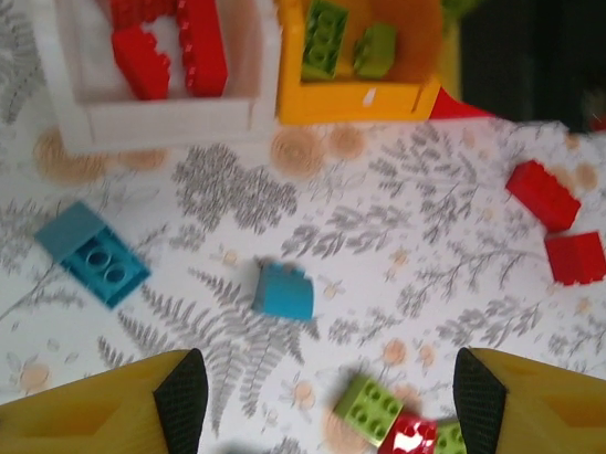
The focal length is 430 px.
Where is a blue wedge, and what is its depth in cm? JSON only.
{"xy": [283, 291], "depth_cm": 26.4}
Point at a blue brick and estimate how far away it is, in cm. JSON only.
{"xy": [94, 255], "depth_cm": 23.5}
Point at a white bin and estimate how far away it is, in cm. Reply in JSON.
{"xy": [164, 123], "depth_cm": 25.0}
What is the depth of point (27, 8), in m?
0.274
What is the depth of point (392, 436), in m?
0.282
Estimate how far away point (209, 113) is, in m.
0.258
